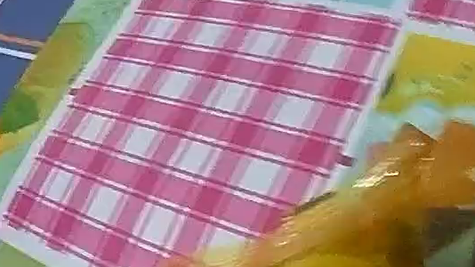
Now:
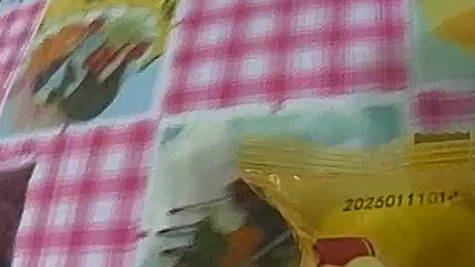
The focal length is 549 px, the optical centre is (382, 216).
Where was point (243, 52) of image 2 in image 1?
out of view
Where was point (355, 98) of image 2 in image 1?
out of view
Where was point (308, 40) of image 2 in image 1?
out of view
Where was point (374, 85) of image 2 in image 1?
out of view
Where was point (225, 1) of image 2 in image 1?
out of view
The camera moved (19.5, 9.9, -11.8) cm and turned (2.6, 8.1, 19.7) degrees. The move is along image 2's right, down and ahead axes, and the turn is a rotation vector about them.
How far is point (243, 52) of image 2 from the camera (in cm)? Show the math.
Match in image 1: out of view, so can't triangulate
Estimated depth: about 26.3 cm
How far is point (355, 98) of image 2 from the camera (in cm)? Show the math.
Match in image 1: out of view, so can't triangulate
Estimated depth: about 24.3 cm
